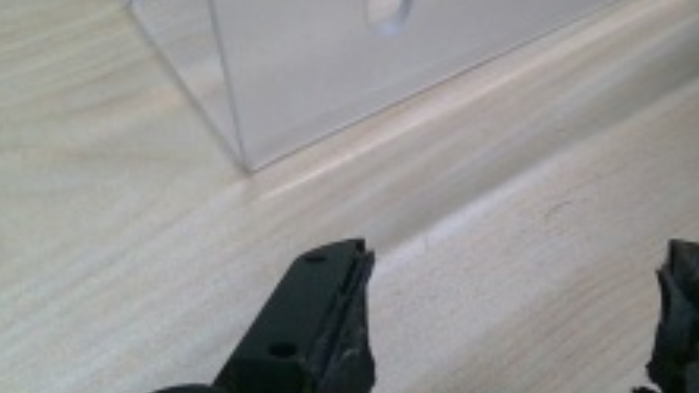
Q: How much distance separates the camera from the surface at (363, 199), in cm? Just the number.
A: 16.0
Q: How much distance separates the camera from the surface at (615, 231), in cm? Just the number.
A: 15.4
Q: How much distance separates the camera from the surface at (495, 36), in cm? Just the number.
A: 17.6
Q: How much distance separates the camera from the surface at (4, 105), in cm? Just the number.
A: 17.6
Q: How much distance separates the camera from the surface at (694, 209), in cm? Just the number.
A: 15.8
